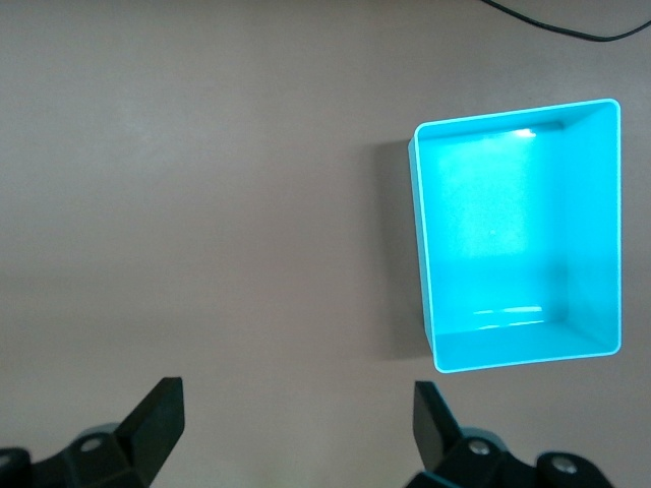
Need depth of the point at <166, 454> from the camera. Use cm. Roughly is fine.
About 13 centimetres from the camera.
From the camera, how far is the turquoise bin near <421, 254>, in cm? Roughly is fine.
The camera is 55 centimetres from the turquoise bin near <421, 254>.
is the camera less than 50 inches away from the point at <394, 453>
Yes
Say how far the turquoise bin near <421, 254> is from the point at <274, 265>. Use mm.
It comes to 220 millimetres.
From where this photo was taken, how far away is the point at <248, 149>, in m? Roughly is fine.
Estimated at 0.57 metres.
